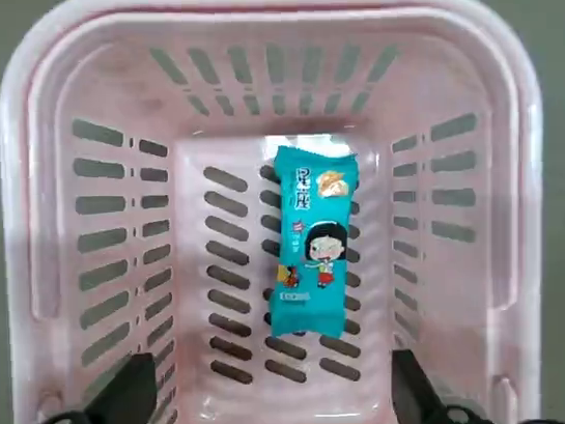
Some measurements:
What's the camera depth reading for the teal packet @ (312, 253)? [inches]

10.4 inches

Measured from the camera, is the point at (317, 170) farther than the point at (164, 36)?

yes

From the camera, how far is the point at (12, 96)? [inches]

5.8 inches

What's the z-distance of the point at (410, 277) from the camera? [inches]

9.9 inches

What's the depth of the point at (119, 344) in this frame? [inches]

8.2 inches

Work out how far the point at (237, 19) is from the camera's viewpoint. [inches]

5.7 inches

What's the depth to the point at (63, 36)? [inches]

5.8 inches

